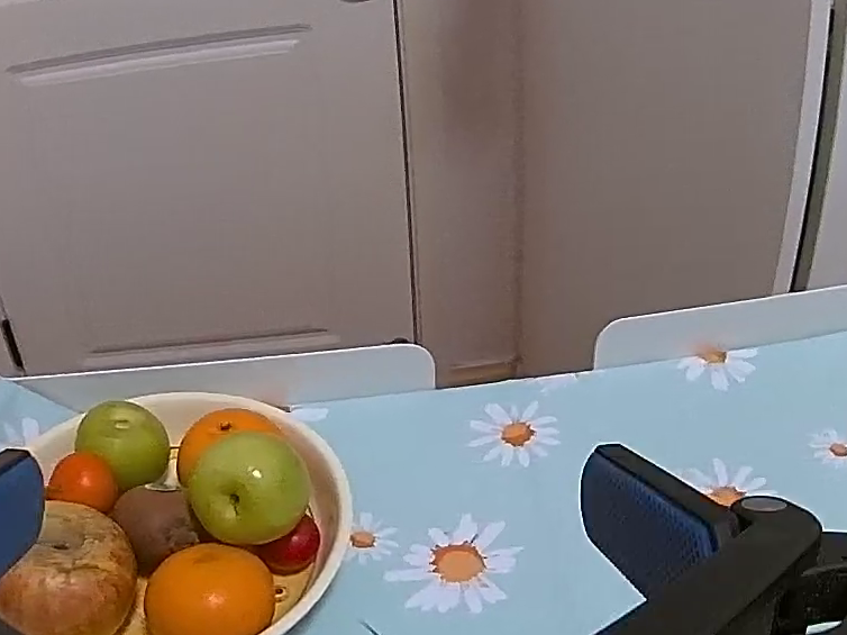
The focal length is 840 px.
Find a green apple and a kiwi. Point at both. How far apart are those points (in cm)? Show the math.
Green apple: at (251, 482), depth ≈ 36.1 cm
Kiwi: at (156, 524), depth ≈ 37.8 cm
Gap in the image plane ≈ 5.3 cm
Depth gap = 37.8 − 36.1 = 1.7 cm
Distance = √(gap in the image plane² + depth gap²) = √(5.3² + 1.7²) = 5.6 cm
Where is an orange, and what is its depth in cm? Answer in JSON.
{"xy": [207, 599], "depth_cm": 33.9}
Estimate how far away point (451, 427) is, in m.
0.49
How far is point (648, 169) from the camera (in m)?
0.83
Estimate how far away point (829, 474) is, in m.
0.41
